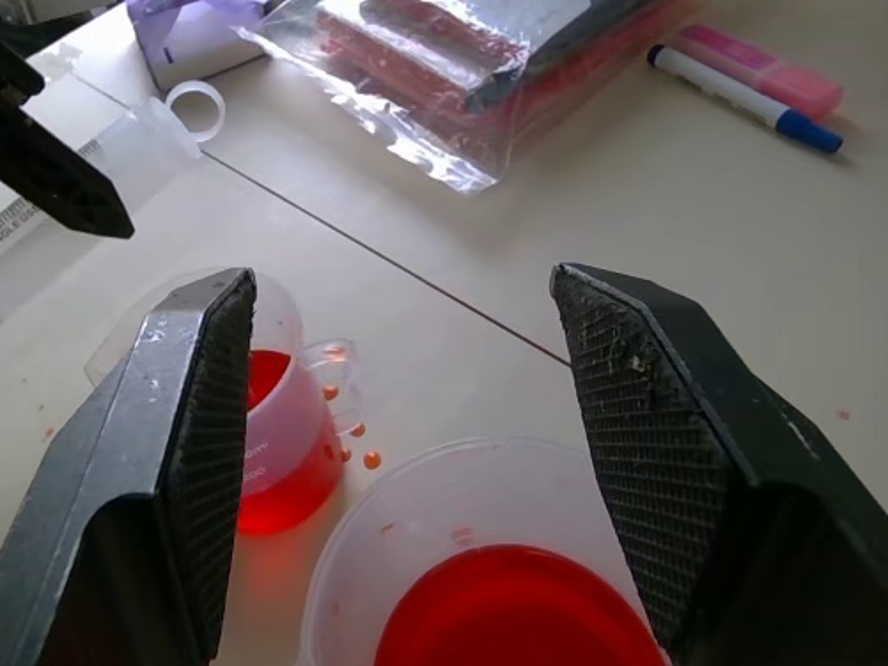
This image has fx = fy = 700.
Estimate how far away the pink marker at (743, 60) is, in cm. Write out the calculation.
Physical span ≈ 9.9 cm
Edge pixels: (682, 30), (836, 107)
Span in the image = √((836 − 682)² + (107 − 30)²) = 172 px
Depth = focal length × physical span / span in the image = 700 × 9.9 / 172 = 40.3 cm
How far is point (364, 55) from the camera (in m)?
0.462
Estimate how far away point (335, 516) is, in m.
0.282
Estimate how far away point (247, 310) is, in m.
0.094
